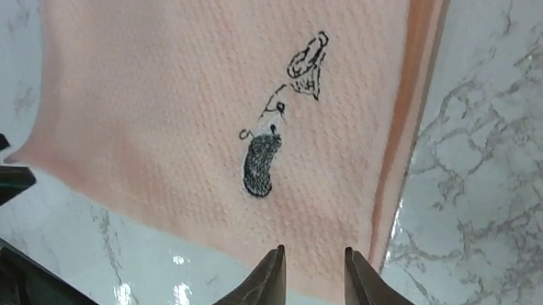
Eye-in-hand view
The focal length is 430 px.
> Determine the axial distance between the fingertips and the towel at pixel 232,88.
Something like 0.104 m.
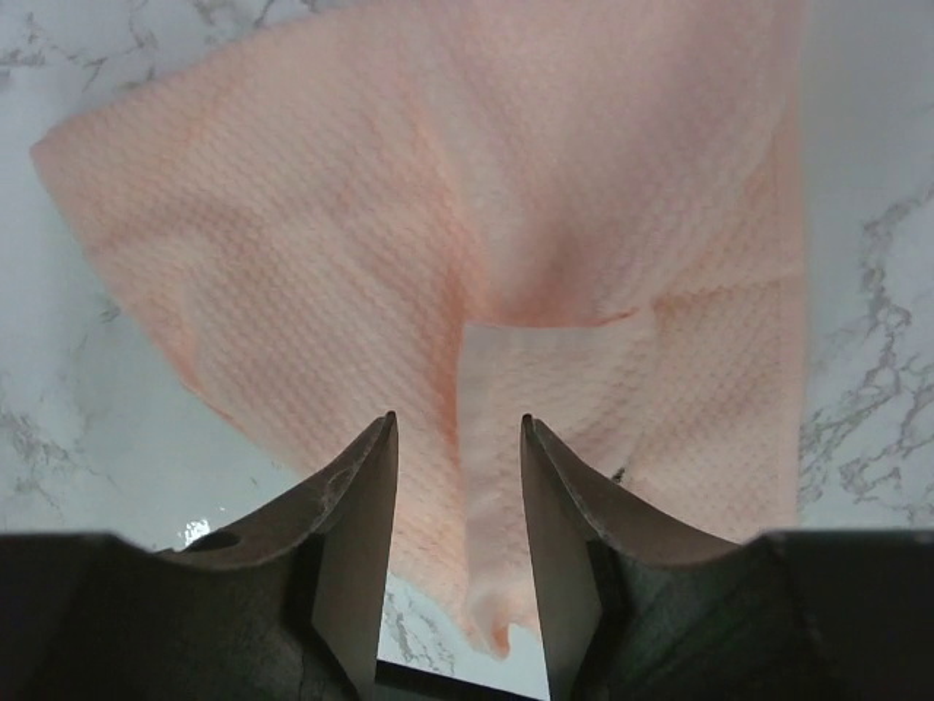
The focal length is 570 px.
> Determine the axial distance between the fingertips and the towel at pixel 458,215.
Something like 0.076 m.
